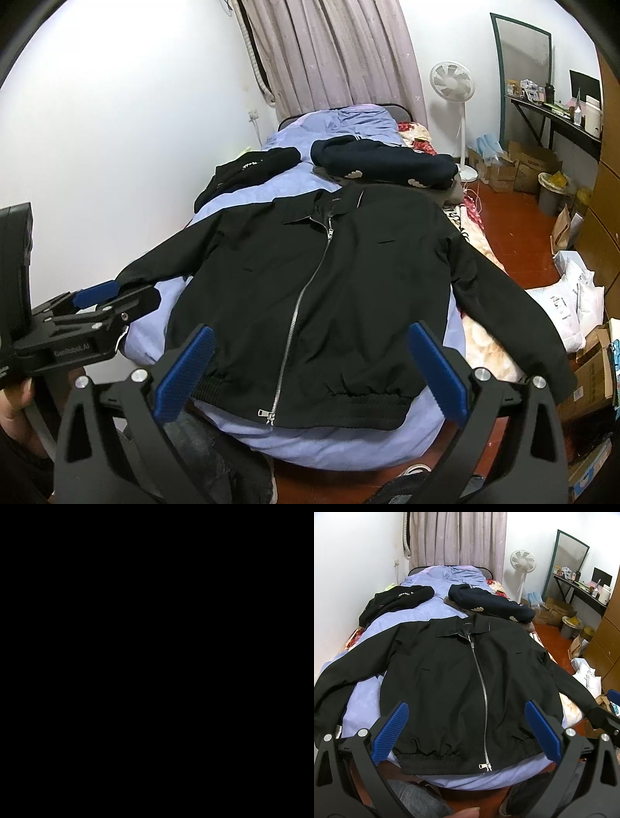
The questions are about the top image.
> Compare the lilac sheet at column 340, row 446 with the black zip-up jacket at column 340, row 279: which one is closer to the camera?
The lilac sheet.
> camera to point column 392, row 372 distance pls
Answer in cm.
Approx. 25.5cm.
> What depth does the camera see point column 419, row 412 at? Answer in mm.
Approx. 256mm.
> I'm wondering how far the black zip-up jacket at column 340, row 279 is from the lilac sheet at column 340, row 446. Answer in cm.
Approx. 26.9cm.
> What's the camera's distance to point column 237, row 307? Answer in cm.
Approx. 42.8cm.
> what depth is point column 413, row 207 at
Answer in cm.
Approx. 52.0cm.
